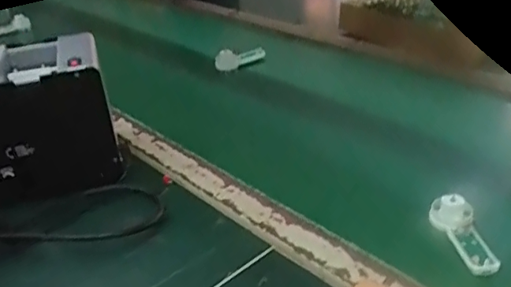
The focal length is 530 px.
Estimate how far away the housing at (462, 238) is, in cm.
49.4
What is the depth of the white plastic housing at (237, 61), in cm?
95.7
